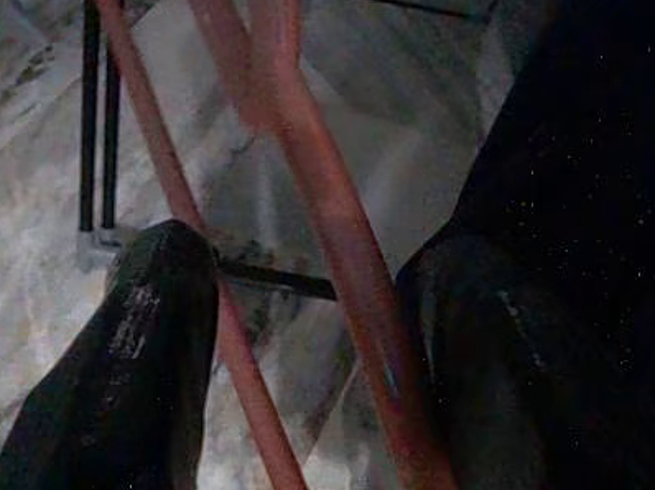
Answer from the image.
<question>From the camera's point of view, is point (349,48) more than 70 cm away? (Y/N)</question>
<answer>Y</answer>
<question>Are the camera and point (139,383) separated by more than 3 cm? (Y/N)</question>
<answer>Y</answer>
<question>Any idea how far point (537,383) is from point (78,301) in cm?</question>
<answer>81.5</answer>
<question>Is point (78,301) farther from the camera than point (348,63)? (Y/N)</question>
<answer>N</answer>
